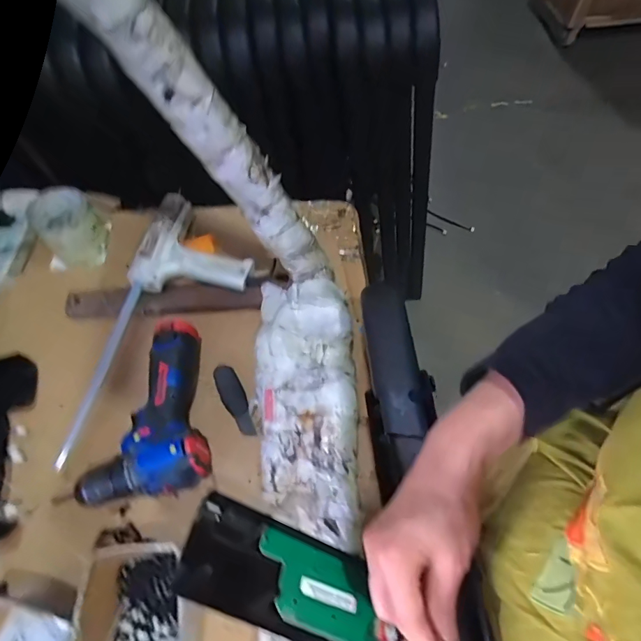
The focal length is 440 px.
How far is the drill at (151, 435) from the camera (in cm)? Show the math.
Opposite edges: (193, 326), (86, 507)
Physical size ≈ 25.4 cm
Size in the image = √((193 − 86)² + (507 − 326)²) = 210 px
Distance = focal length × physical size ÷ size in the image = 440 × 25.4 ÷ 210 = 53.2 cm
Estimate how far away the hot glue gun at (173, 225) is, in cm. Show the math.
Opposite edges: (129, 265), (254, 265)
Physical size ≈ 18.3 cm
Size in the image = 254 − 129 = 125 px
Distance = focal length × physical size ÷ size in the image = 440 × 18.3 ÷ 125 = 64.4 cm
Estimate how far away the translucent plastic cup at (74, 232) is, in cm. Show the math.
Opposite edges: (39, 192), (104, 263)
Physical size ≈ 14.2 cm
Size in the image = √((104 − 39)² + (263 − 192)²) = 96 px
Distance = focal length × physical size ÷ size in the image = 440 × 14.2 ÷ 96 = 65.1 cm
